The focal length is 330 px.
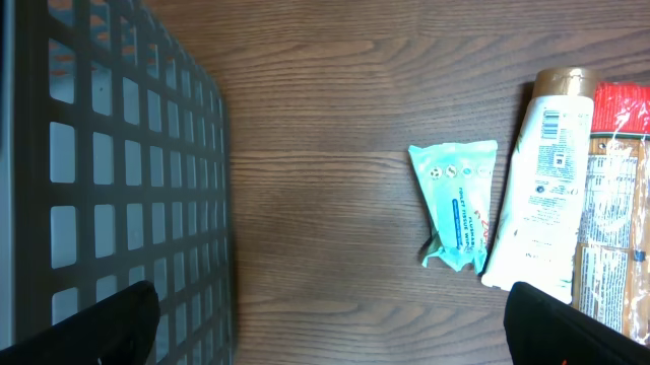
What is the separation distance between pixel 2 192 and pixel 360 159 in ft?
0.941

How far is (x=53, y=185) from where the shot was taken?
0.439 ft

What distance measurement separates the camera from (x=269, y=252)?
1.215 ft

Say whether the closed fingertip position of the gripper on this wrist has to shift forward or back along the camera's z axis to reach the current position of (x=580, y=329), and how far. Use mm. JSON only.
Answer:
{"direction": "back", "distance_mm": 29}

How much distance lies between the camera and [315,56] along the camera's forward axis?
0.368 metres

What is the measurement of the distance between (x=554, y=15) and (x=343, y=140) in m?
0.248

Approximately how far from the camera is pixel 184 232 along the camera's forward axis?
25.0 cm

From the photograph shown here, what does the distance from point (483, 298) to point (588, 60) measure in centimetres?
26.2

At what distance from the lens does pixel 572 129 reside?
288 millimetres

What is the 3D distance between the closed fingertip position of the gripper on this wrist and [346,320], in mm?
285

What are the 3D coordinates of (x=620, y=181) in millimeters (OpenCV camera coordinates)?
(258, -2, 287)

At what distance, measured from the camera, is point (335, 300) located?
1.174 feet

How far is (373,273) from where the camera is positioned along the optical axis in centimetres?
35.2

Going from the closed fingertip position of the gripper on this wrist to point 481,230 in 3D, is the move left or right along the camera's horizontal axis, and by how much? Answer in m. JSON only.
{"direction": "right", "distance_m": 0.145}

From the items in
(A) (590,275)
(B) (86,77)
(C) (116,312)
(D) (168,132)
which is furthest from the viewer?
(A) (590,275)

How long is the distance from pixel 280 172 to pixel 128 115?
0.196 metres

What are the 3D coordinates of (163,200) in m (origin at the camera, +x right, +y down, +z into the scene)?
(-0.110, 0.011, 0.221)

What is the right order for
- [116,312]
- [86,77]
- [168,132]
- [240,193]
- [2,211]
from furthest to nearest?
1. [240,193]
2. [168,132]
3. [86,77]
4. [2,211]
5. [116,312]

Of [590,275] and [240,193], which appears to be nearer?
[590,275]

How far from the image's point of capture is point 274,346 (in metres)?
0.367

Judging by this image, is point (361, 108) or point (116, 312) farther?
point (361, 108)

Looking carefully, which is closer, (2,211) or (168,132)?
(2,211)

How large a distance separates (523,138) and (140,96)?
1.060ft

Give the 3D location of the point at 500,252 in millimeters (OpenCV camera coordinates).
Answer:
(168, 67, 317)

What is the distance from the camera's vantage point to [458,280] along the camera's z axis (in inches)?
13.34

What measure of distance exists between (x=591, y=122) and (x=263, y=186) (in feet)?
1.063

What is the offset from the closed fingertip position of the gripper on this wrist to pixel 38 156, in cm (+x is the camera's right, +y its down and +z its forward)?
(-11.2, -4.4, 3.2)
